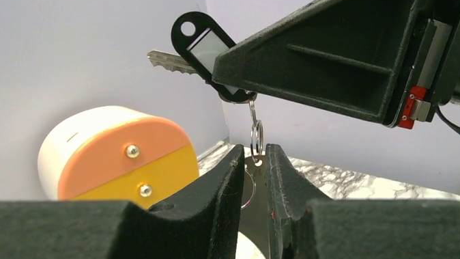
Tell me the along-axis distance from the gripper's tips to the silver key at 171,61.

approximately 2.3 cm

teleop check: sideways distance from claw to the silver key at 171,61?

left 3.7 cm

